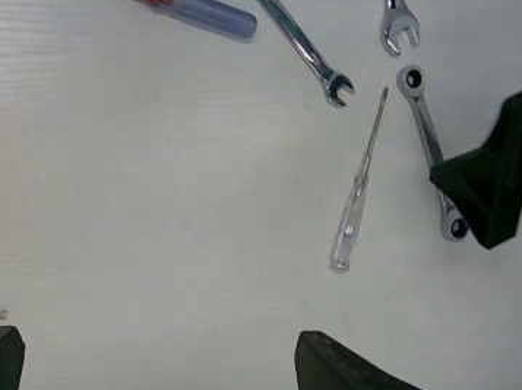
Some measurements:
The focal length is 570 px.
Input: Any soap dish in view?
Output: no
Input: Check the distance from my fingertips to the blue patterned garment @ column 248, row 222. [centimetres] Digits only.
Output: not found
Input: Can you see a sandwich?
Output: no
